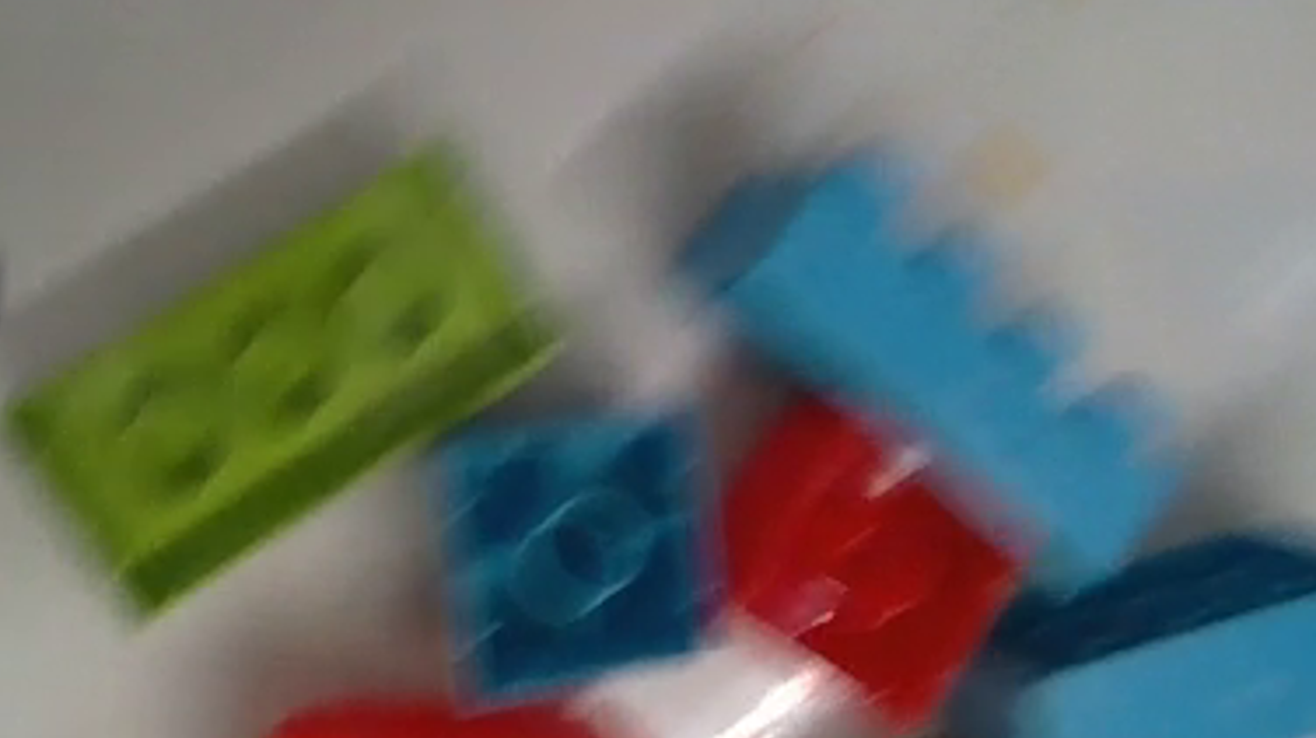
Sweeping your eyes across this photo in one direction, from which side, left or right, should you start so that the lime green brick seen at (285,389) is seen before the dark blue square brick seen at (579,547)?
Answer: left
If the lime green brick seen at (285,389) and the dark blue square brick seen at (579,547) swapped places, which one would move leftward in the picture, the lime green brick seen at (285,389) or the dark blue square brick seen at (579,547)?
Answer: the dark blue square brick
